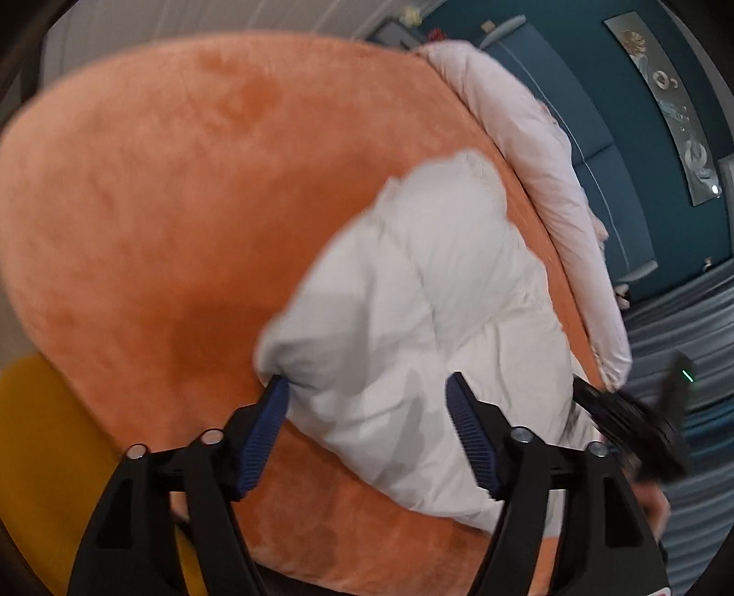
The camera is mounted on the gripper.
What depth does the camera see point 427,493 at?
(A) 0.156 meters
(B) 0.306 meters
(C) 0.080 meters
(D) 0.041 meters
A
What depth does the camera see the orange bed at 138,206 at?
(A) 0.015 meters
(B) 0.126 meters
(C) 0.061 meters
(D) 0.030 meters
B
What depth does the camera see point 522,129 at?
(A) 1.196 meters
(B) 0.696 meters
B
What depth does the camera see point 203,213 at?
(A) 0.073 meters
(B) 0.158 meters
B
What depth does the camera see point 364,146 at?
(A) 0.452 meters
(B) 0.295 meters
B
